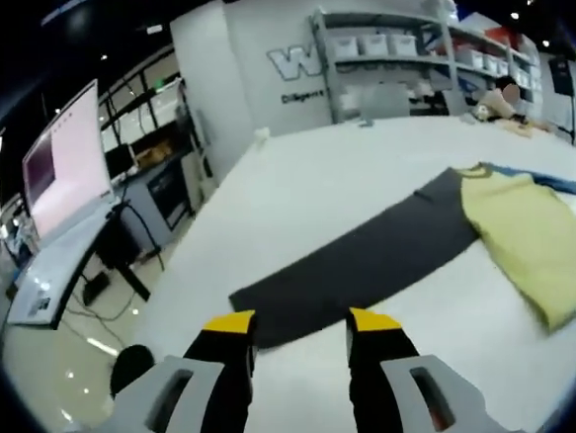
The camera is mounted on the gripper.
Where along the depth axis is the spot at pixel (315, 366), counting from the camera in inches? 5.7
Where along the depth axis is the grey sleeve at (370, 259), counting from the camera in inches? 9.0
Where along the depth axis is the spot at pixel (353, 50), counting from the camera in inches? 61.1
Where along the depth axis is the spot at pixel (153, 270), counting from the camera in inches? 64.8
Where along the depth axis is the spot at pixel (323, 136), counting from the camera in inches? 31.6
